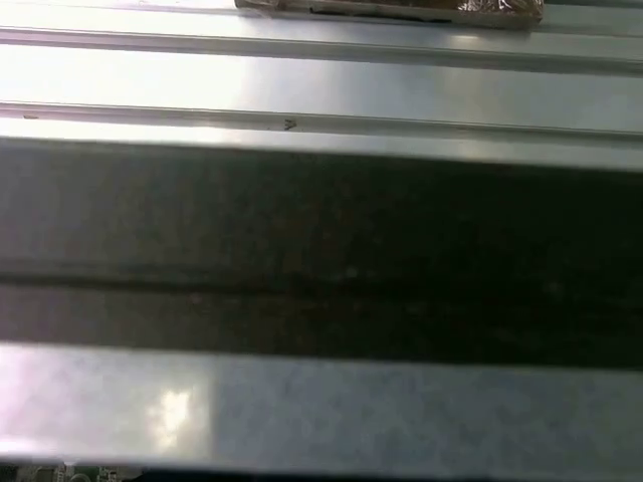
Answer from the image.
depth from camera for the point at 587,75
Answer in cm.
Close to 21.2 cm.

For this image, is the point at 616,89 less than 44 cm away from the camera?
yep

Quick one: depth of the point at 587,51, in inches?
Its depth is about 8.3 in.

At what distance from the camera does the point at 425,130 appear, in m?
Estimated at 0.209 m.

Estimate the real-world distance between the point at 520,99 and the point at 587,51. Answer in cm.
About 4.5 cm apart.

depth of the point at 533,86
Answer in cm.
Looks like 21.0 cm.

